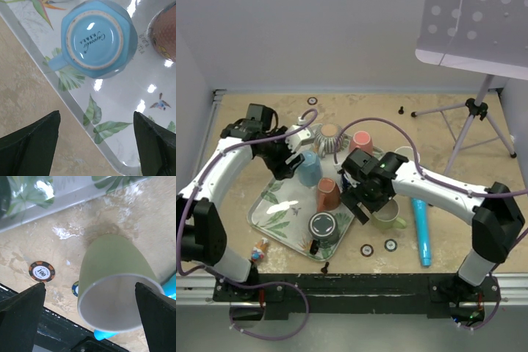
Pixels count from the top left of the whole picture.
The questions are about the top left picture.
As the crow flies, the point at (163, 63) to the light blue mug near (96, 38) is 14.8 centimetres.
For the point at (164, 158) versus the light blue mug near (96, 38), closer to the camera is the point at (164, 158).
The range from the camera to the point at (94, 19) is 12.3 centimetres.
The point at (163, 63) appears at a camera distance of 22.8 centimetres.
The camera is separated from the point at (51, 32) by 24.5 centimetres.
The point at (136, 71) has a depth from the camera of 23.8 centimetres.
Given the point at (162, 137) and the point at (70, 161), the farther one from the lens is the point at (70, 161).
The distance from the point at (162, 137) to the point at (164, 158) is 1.3 centimetres.
